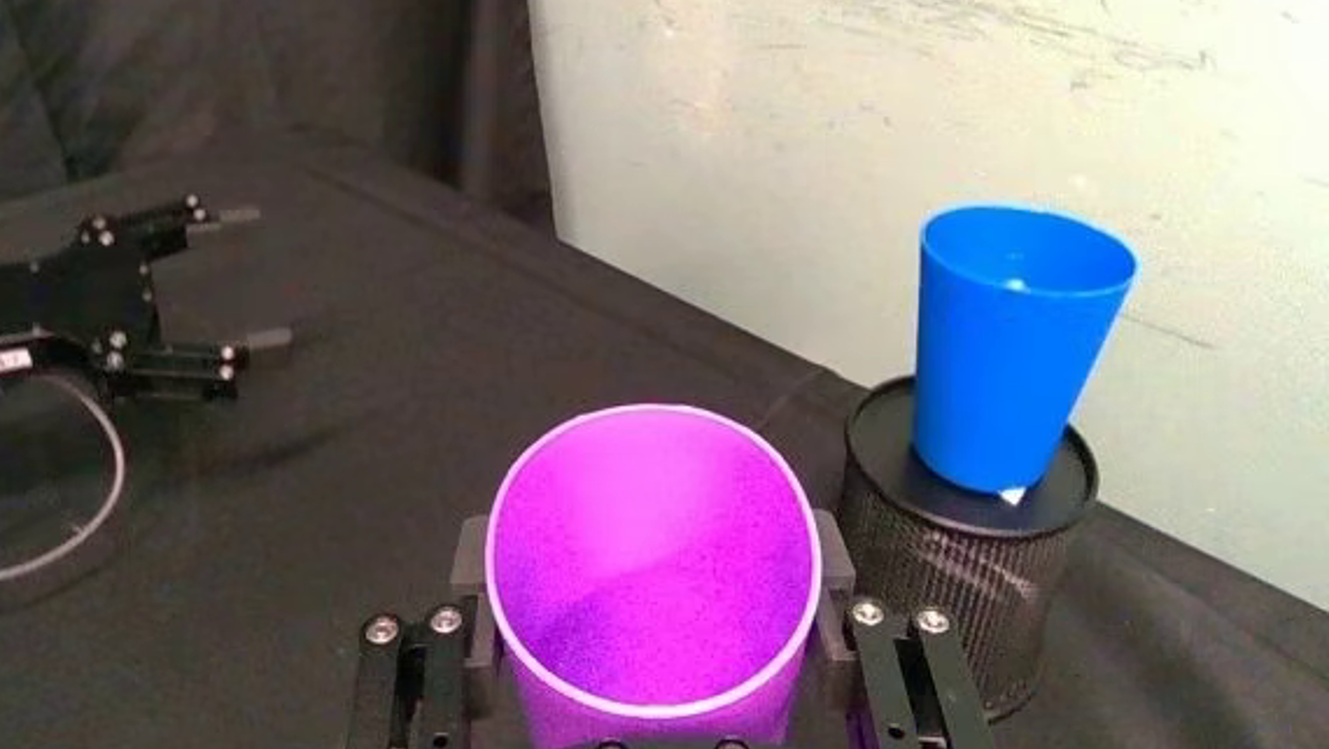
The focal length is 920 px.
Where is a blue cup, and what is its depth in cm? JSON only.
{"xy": [1006, 306], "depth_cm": 26.6}
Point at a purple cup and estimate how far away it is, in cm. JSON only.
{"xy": [654, 551], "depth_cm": 17.2}
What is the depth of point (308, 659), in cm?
36.2
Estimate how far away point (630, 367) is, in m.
0.535
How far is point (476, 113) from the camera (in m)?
1.017
